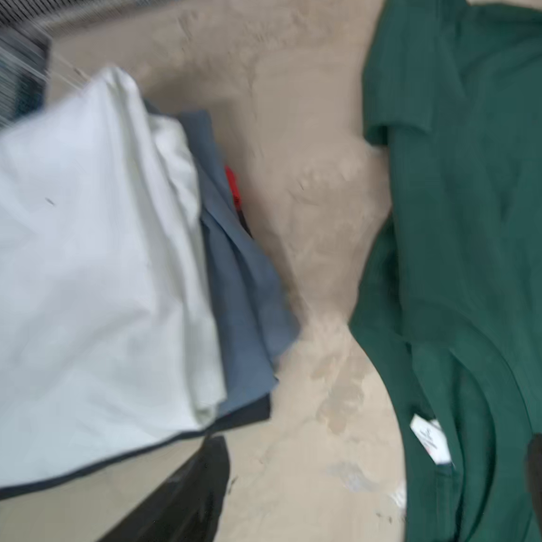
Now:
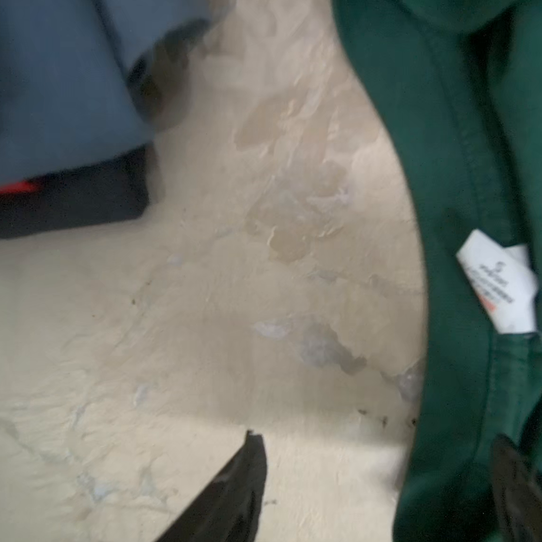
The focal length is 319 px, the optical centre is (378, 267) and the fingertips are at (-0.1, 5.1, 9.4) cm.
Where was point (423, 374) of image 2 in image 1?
[406, 489]
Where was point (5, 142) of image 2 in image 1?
[228, 399]
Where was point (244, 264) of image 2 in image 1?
[315, 437]
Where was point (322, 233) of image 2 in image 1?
[351, 418]
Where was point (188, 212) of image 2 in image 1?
[288, 412]
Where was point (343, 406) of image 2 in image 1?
[369, 512]
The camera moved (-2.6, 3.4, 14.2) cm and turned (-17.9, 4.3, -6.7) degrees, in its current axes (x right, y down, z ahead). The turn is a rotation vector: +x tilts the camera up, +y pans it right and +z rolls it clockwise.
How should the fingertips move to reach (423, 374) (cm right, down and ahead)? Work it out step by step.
In image 1: (406, 489)
Lens distortion: small
Corrected for the turn = (406, 489) rotated by (17.9, -4.3, 6.7) degrees = (363, 364)
Parallax in x = 363 − 423 = -60 px
Pixels from centre = 363 − 378 = -15 px
Depth = (focal length × move right − pixels from centre × move ahead) ÷ parallax = (319 × (-2.6) − (-15) × 14.2) ÷ (-60) = (-829.4 − (-213)) ÷ (-60) = -616.4 ÷ (-60) = 10.3 cm
Right of the camera ≈ 1.5 cm
Down from the camera ≈ 3.3 cm
Offset = (right, down, depth) − fingertips = (1.5, 3.3, 10.3) − (-0.1, 5.1, 9.4) = (1.6, -1.8, 0.9) cm
Between the fingers? no
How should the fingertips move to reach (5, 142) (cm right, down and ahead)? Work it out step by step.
In image 1: (228, 399)
Lens distortion: small
Corrected for the turn = (228, 399) rotated by (17.9, -4.3, 6.7) degrees = (201, 277)
Parallax in x = 201 − 5 = 196 px
Pixels from centre = 201 − 378 = -177 px
Depth = (focal length × move right − pixels from centre × move ahead) ÷ parallax = (319 × (-2.6) − (-177) × 14.2) ÷ 196 = (-829.4 − (-2513.4)) ÷ 196 = 1684 ÷ 196 = 8.6 cm
Right of the camera ≈ -10.1 cm
Down from the camera ≈ -3.2 cm
Offset = (right, down, depth) − fingertips = (-10.1, -3.2, 8.6) − (-0.1, 5.1, 9.4) = (-10.0, -8.3, -0.8) cm
Between the fingers? no
